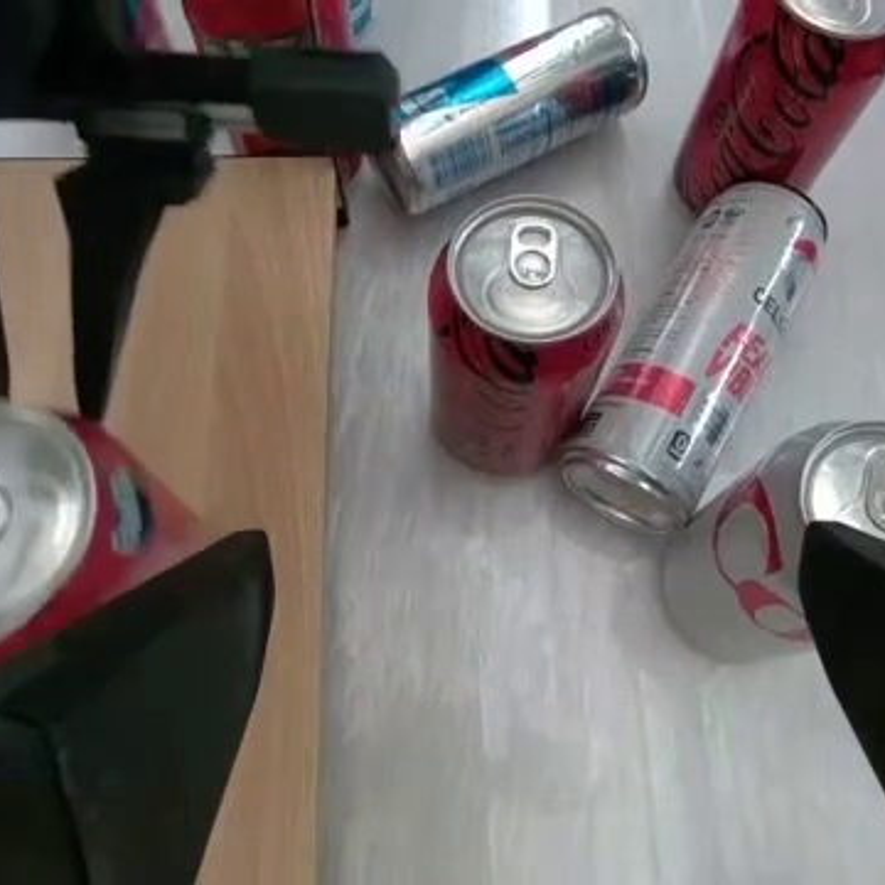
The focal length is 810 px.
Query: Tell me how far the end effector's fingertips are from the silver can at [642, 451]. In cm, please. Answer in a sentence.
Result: The straight-line distance between the gripper tips and the silver can at [642, 451] is 20.5 cm.
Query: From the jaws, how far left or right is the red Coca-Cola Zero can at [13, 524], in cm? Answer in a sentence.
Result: Centering the tool tip on the red Coca-Cola Zero can at [13, 524] calls for a sideways translation of 10.2 cm to the left.
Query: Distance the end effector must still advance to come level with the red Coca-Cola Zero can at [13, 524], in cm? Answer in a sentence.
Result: The gripper's remaining advance to be level with the red Coca-Cola Zero can at [13, 524] is 5.2 cm.
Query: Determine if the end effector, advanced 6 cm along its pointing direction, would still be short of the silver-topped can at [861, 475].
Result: yes
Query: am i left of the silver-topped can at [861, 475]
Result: yes
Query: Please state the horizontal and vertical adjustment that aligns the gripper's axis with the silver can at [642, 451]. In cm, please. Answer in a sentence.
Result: The sideways and vertical offset from the gripper's axis to the silver can at [642, 451] is 6.0 cm to the right and 5.6 cm down.
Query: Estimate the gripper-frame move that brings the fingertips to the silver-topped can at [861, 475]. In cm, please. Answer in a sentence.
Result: Using the gripper's own axes, the move from the fingertips to the silver-topped can at [861, 475] is 10.6 cm to the right, 3.5 cm down and 11.6 cm forward.
